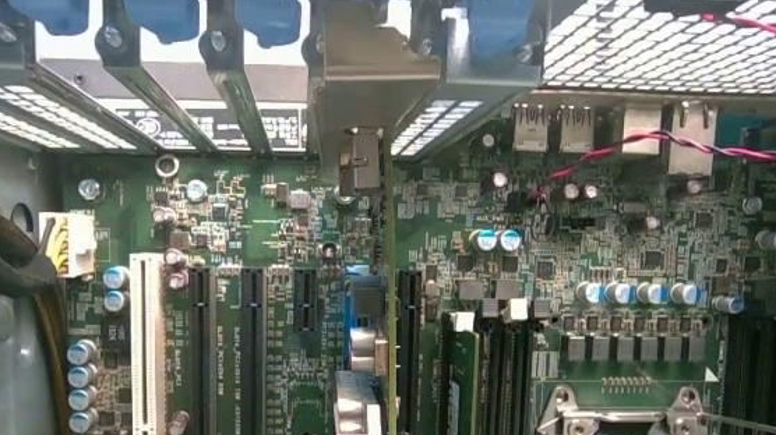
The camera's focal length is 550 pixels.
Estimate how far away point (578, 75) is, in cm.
17.2
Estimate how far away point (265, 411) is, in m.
0.225
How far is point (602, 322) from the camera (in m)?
0.229
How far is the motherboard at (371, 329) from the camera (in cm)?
23.0
